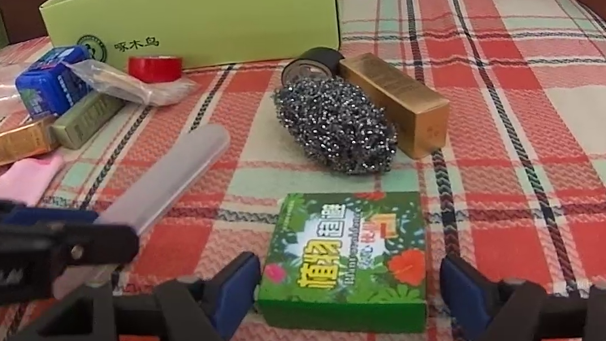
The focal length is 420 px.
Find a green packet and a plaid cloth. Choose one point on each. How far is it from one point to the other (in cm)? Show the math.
Green packet: at (345, 261), depth ~ 13.4 cm
Plaid cloth: at (602, 131), depth ~ 23.5 cm
Difference in the image plane ~ 17.2 cm
Depth difference = 23.5 - 13.4 = 10.1 cm
Distance = sqrt(difference in the image plane**2 + depth difference**2) = sqrt(17.2**2 + 10.1**2) = 19.9 cm
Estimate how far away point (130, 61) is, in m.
0.30
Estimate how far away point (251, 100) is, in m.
0.29
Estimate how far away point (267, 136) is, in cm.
25.2
